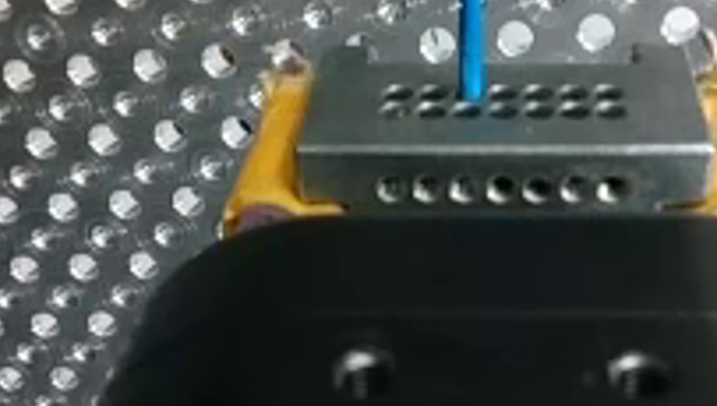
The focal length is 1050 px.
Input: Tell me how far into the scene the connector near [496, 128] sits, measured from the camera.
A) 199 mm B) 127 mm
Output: B) 127 mm
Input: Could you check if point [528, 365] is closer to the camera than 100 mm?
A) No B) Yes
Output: B) Yes
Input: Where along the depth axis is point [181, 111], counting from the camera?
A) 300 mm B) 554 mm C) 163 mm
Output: A) 300 mm
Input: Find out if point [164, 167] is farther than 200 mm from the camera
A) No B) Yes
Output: B) Yes
